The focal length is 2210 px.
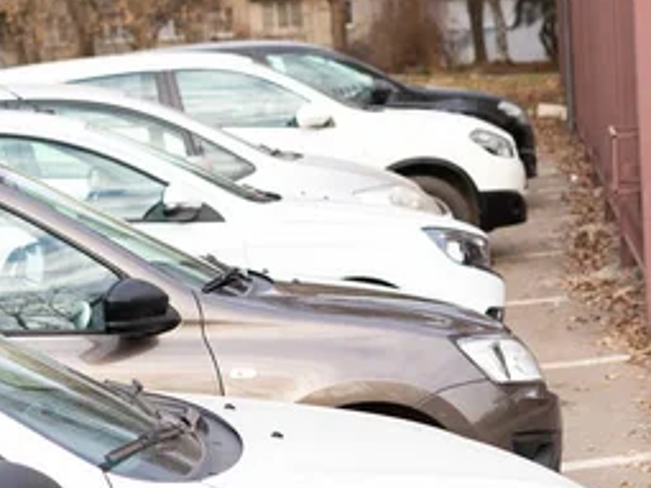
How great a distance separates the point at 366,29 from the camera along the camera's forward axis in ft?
254

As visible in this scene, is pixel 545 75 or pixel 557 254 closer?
pixel 557 254

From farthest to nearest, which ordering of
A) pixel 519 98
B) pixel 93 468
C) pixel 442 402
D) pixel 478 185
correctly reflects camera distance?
pixel 519 98 > pixel 478 185 > pixel 442 402 > pixel 93 468

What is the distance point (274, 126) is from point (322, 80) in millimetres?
3320

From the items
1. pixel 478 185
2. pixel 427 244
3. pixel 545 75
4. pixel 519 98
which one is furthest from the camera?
pixel 545 75

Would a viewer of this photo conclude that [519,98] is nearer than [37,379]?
No

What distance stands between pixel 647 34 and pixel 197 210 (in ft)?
10.2

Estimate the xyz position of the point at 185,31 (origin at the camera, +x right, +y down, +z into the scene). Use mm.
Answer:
(-4148, -6258, 65280)

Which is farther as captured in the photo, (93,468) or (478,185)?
(478,185)

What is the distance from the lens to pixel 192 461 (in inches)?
187

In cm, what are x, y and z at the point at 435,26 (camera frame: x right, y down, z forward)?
(334, -662, 6776)

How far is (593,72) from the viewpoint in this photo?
2162cm

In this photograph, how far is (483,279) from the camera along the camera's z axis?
1031cm

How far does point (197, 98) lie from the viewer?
16611 mm

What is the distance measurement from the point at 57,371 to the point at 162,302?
6.12 feet

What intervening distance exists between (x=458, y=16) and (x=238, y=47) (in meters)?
57.0

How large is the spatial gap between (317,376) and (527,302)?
25.9ft

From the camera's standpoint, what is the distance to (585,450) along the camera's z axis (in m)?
10.1

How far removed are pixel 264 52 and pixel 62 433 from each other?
15.8 meters

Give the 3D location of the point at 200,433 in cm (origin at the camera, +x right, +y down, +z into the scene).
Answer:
(-29, 43, 506)

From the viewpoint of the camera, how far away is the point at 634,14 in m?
12.1

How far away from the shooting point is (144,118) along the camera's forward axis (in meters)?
13.1

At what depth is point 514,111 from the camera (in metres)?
21.2
